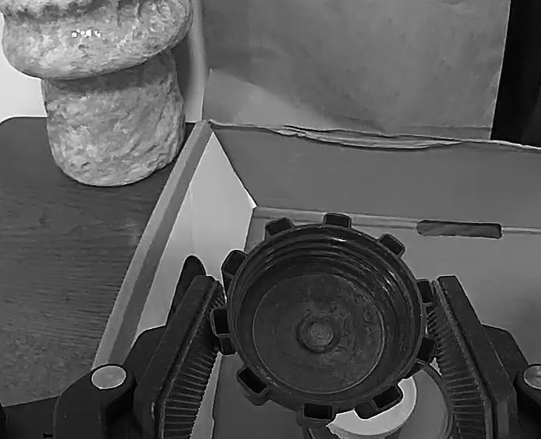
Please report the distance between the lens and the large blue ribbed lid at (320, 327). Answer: 116 millimeters
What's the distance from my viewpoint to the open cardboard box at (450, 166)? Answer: 259 millimeters
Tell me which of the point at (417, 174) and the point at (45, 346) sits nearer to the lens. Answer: The point at (45, 346)
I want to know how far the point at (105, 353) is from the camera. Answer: 150 millimeters
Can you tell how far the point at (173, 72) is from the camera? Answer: 316 millimeters
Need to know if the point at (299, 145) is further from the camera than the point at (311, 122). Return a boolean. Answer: False
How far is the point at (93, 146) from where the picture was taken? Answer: 300 millimeters
